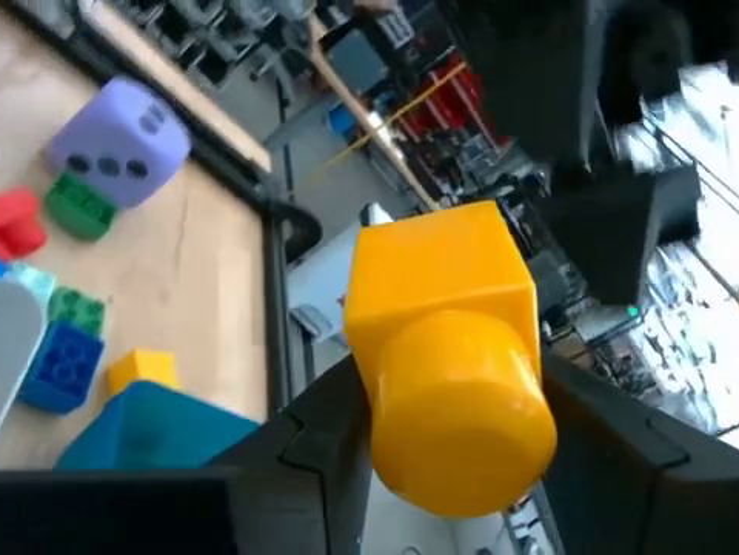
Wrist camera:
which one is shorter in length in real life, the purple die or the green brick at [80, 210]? green brick
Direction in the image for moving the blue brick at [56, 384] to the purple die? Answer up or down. up
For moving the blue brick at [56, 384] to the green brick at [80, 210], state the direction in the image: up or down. up
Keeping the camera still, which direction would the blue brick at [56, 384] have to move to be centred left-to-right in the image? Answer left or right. right
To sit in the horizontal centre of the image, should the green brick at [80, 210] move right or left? right
